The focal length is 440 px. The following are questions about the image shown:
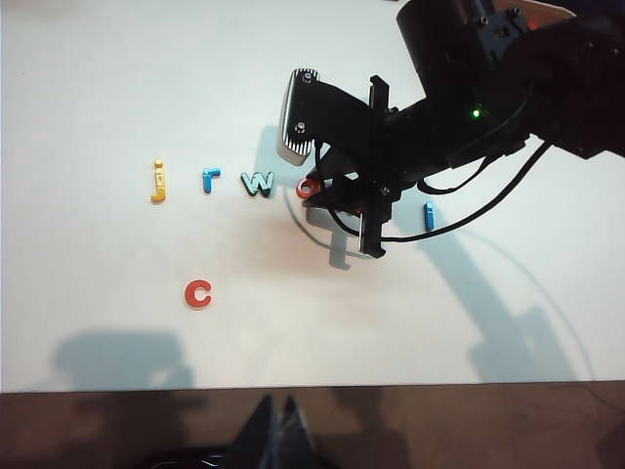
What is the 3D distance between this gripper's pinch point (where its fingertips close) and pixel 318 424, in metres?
1.06

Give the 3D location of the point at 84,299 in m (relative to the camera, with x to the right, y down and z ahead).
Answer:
(-0.199, 0.054, 0.375)

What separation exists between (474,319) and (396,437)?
2.503ft

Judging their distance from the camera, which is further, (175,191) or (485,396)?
(485,396)

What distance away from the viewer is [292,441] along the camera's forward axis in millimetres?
84

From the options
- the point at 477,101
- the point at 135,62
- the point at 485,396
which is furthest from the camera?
the point at 485,396

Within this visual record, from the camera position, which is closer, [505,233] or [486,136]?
[486,136]

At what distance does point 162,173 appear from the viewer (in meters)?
0.42

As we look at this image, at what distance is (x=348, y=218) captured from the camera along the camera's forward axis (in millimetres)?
460

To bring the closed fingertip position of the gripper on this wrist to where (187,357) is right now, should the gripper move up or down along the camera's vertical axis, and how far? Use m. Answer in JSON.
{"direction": "down", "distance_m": 0.066}

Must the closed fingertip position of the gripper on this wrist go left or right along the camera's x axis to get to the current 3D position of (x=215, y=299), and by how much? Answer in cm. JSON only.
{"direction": "left", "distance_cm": 8.6}

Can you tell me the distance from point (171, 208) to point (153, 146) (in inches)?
2.65

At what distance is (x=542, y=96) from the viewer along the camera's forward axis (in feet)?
0.81

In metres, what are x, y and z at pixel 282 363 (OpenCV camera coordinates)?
(-0.034, 0.115, 0.399)

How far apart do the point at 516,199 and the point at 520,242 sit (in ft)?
0.18

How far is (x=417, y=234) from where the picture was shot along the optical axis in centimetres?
47.5

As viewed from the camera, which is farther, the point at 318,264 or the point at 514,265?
the point at 514,265

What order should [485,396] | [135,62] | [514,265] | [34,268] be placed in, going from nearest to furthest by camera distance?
[34,268] → [135,62] → [514,265] → [485,396]

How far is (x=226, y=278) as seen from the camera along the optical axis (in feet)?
1.34

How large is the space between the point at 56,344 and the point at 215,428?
29.54 inches

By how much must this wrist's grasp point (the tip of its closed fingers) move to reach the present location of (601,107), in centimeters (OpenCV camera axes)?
(15.3, -10.4, 13.4)

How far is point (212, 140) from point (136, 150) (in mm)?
73

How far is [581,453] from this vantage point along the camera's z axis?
1201 mm

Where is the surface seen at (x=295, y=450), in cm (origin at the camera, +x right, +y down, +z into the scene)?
(-0.5, 3.9, 8.1)

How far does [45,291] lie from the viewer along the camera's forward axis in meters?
0.37

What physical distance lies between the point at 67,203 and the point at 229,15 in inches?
10.78

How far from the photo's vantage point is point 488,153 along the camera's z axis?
318mm
